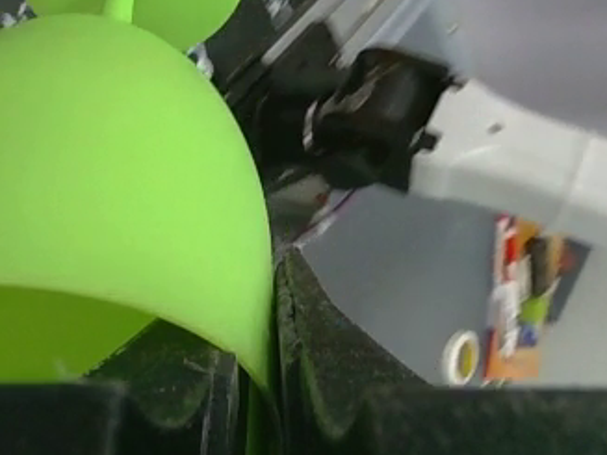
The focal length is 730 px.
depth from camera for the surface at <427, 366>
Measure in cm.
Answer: Roughly 78.6 centimeters from the viewpoint.
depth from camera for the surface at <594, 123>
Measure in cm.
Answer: Roughly 76.2 centimeters from the viewpoint.
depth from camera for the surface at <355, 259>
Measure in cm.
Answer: Roughly 65.9 centimeters from the viewpoint.
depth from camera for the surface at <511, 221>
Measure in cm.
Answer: Roughly 88.2 centimeters from the viewpoint.
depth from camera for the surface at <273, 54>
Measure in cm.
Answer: Roughly 53.9 centimeters from the viewpoint.
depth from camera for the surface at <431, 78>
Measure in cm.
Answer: Roughly 44.2 centimeters from the viewpoint.
